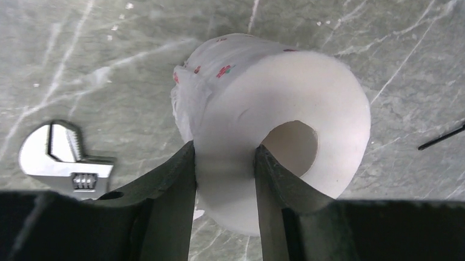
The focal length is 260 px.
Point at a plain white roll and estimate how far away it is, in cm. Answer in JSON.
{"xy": [267, 93], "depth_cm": 12.4}
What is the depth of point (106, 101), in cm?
22.2
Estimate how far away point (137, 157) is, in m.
0.249
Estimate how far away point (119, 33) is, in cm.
20.7
